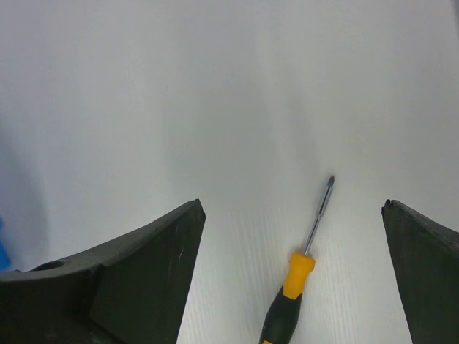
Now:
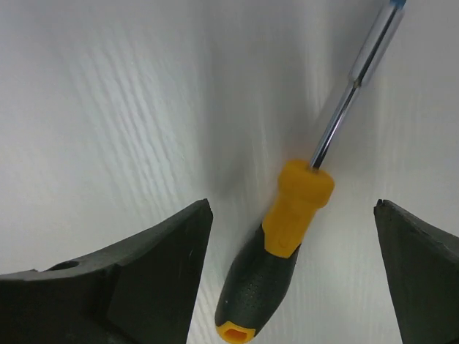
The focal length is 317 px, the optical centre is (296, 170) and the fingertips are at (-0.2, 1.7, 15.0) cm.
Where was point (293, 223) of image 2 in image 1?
[296, 279]
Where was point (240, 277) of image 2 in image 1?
[271, 313]
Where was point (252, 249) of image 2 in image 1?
[277, 299]
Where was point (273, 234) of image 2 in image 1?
[287, 286]
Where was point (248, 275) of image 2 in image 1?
[275, 313]
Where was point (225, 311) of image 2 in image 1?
[263, 336]
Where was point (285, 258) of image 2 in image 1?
[293, 299]
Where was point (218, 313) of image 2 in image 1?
[259, 339]
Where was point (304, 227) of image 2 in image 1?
[303, 282]
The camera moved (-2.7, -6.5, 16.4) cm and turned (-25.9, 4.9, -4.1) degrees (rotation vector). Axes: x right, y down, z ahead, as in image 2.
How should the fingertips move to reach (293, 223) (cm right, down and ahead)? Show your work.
In image 1: (296, 279)
Lens distortion: small
With the camera's turn undone = (296, 279) rotated by (25.9, -4.9, 4.1) degrees = (267, 130)
Parallax in y = 130 − 223 = -93 px
Pixels from centre = 130 − 170 = -40 px
Depth = (focal length × move down − pixels from centre × move ahead) / parallax = (317 × (-6.5) − (-40) × 16.4) / (-93) = (-2060.5 − (-656)) / (-93) = -1404.5 / (-93) = 15.1 cm
Right of the camera = (x − centre x) × depth / focal length = (293 − 296) × 15.1 / 317 = -0.1 cm
Down from the camera = (y − centre y) × depth / focal length = (223 − 170) × 15.1 / 317 = 2.5 cm
From the fingertips = (right, down, depth) − fingertips = (-0.1, 2.5, 15.1) − (-0.2, 1.7, 15.0) = (0.1, 0.8, 0.1) cm
Between the fingers? yes
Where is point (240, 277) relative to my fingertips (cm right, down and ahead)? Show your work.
In image 1: (271, 313)
Lens distortion: small
With the camera's turn undone = (271, 313) rotated by (25.9, -4.9, 4.1) degrees = (242, 159)
Parallax in y = 159 − 277 = -118 px
Pixels from centre = 159 − 170 = -11 px
Depth = (focal length × move down − pixels from centre × move ahead) / parallax = (317 × (-6.5) − (-11) × 16.4) / (-118) = (-2060.5 − (-180.4)) / (-118) = -1880.1 / (-118) = 15.9 cm
Right of the camera = (x − centre x) × depth / focal length = (240 − 296) × 15.9 / 317 = -2.8 cm
Down from the camera = (y − centre y) × depth / focal length = (277 − 170) × 15.9 / 317 = 5.4 cm
From the fingertips = (right, down, depth) − fingertips = (-2.8, 5.4, 15.9) − (-0.2, 1.7, 15.0) = (-2.6, 3.7, 0.9) cm
Between the fingers? no
